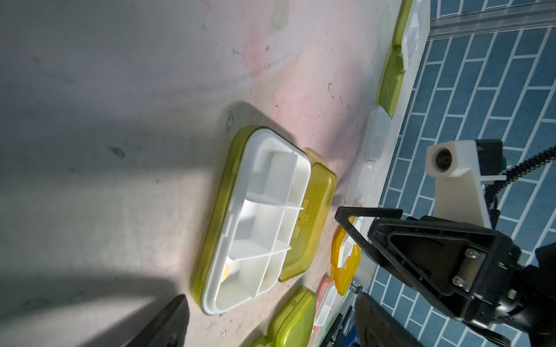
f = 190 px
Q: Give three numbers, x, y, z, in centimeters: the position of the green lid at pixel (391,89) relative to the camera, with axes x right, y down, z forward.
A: (18.3, -13.8, 29.7)
